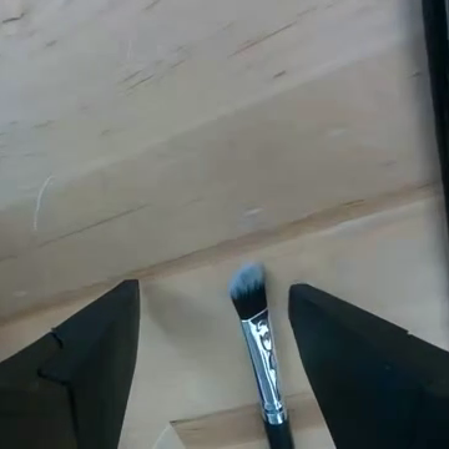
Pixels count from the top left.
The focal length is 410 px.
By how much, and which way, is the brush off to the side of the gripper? 7 mm right.
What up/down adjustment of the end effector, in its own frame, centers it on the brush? 6 mm up.
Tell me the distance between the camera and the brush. 105 mm.
